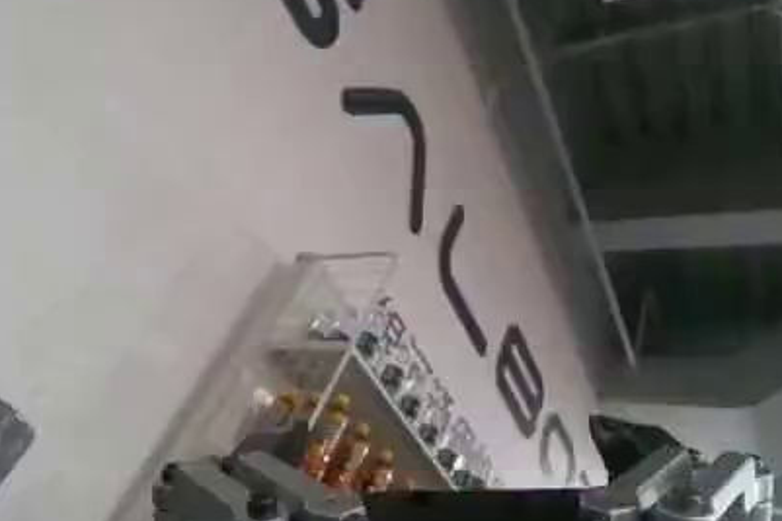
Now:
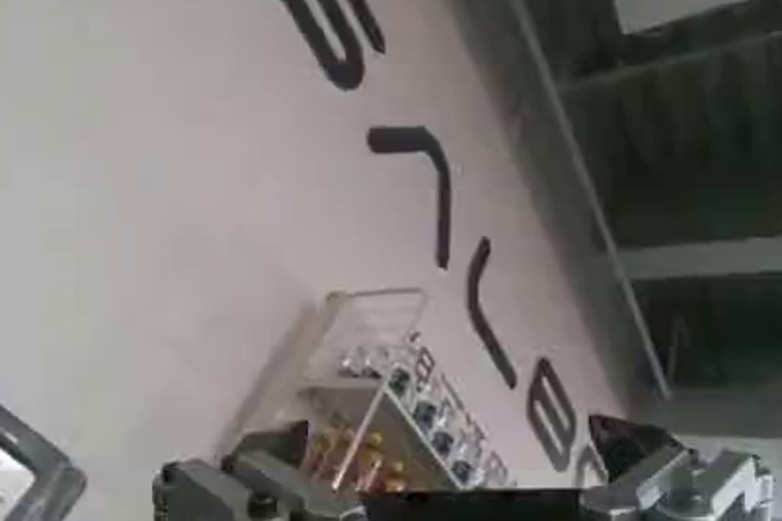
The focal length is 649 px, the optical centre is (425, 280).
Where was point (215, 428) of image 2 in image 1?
[180, 388]
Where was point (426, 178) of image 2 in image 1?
[400, 143]
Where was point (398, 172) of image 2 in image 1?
[372, 136]
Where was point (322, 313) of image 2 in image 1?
[290, 274]
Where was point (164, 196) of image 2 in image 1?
[129, 151]
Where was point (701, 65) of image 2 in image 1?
[680, 36]
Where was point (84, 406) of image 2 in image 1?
[45, 364]
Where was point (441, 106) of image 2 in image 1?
[418, 69]
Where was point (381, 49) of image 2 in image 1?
[357, 7]
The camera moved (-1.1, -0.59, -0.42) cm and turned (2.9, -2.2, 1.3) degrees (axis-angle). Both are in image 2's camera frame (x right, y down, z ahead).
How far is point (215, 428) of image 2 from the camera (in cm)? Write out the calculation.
Same point in image 1: (180, 388)
Lens distortion: small
With the camera's turn undone = (180, 388) rotated by (-2.9, 2.2, -1.3) degrees = (209, 426)
Disparity in x = 209 - 215 = -6 px, too small to triangulate
Depth by eye ~ 132.1 cm
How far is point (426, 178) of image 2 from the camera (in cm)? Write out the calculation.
Same point in image 1: (400, 143)
Lens distortion: small
With the camera's turn undone = (400, 143) rotated by (-2.9, 2.2, -1.3) degrees = (422, 177)
Disparity in x = 422 - 426 = -4 px, too small to triangulate
Depth by eye ~ 202.3 cm
